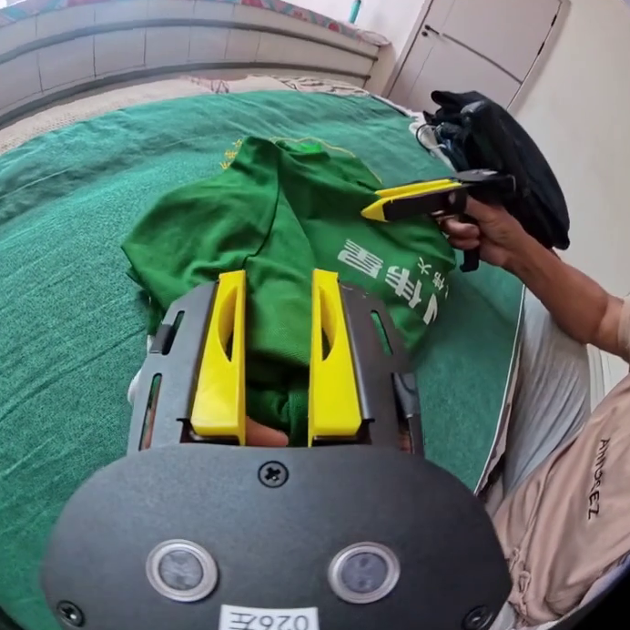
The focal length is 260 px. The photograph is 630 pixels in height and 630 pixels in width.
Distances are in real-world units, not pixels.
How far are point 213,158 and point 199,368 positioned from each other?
360mm

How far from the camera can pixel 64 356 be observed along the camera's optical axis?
0.141m

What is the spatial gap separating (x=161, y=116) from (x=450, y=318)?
0.567 metres

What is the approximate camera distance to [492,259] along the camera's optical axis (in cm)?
25.3

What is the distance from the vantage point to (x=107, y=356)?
0.515ft

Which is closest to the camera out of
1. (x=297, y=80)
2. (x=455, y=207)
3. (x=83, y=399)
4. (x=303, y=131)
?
(x=83, y=399)

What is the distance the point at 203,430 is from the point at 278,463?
0.078ft

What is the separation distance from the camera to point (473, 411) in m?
0.250

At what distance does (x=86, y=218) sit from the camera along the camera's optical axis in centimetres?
19.8

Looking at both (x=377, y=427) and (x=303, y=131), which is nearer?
(x=377, y=427)

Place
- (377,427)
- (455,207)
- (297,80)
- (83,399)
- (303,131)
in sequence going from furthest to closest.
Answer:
(297,80) → (303,131) → (455,207) → (83,399) → (377,427)

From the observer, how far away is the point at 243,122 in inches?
15.21

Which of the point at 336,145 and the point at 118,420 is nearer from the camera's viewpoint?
the point at 118,420

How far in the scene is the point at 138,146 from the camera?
26.9cm

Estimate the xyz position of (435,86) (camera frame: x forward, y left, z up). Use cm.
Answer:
(162.6, -121.3, 200.9)

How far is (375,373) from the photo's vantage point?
0.082 metres

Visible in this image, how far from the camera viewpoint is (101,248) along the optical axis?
19.2cm

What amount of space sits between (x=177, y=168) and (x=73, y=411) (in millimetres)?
315

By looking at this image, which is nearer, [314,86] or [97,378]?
[97,378]

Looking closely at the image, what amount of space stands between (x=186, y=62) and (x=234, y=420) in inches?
56.48

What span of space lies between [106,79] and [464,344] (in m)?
1.384

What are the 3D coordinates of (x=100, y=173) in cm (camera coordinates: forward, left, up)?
(23.0, 28.6, 18.3)

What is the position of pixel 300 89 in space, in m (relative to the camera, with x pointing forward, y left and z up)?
(0.614, 0.023, 0.709)
